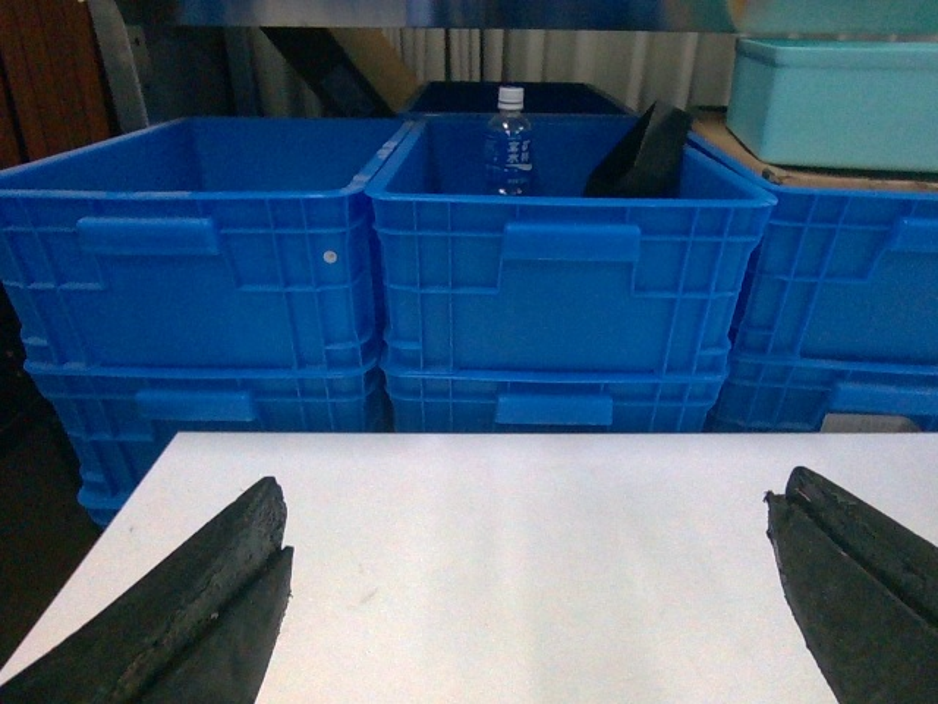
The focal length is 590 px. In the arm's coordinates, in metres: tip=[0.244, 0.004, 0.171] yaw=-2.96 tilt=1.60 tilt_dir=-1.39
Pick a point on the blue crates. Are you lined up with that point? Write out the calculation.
Blue crates: at (564, 264)
Spot straight below the gripper: below the image
Gap right in the image ≈ 0.060 m
Gap up in the image ≈ 0.374 m
Image right, in the arm's axes = (cos(yaw), sin(yaw)) = (cos(-2.96), sin(-2.96)) = (-0.984, -0.181)
Image up, in the arm's axes = (-sin(yaw), cos(yaw)) = (0.181, -0.984)
Move = gap right × image right + gap up × image up = 0.060 × (-0.984, -0.181) + 0.374 × (0.181, -0.984) = (0.009, -0.379) m
Goal = tip + move = (0.244, 0.004) + (0.009, -0.379) = (0.253, -0.375) m
Length of the move = √(0.009² + (-0.379)²) = 0.379 m
Lined up (within 0.02 m)? 0.379 ≥ 0.02, so no
